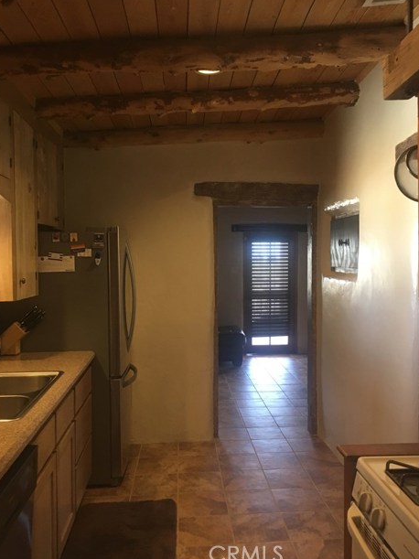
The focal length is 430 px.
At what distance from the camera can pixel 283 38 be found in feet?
6.99

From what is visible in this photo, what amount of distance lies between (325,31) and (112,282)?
1.94 metres

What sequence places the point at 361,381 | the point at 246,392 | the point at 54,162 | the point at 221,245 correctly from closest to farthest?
the point at 361,381 → the point at 54,162 → the point at 246,392 → the point at 221,245

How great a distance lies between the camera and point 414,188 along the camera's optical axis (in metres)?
1.92

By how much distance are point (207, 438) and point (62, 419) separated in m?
1.79

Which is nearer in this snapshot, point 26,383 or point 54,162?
point 26,383

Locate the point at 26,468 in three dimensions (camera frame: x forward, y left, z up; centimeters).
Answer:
(163, 69, -71)

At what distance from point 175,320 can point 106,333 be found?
85 centimetres

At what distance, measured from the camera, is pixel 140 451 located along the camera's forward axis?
3.54 m

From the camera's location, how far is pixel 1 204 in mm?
2306

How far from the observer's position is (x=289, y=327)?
7030 millimetres

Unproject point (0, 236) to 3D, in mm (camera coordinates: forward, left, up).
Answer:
(2351, 1140, 235)

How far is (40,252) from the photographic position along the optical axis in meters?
2.89

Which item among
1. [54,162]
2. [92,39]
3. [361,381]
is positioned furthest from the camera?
[54,162]

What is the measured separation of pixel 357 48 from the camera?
2113mm

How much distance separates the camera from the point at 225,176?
3.65 metres

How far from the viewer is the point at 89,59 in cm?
218

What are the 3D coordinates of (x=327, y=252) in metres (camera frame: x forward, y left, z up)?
(3.49, -0.96, 0.22)

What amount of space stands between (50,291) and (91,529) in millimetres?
1477

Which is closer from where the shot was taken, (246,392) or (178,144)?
(178,144)

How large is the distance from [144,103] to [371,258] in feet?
5.85

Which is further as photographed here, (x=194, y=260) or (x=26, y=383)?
(x=194, y=260)

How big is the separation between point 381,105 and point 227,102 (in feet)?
3.16
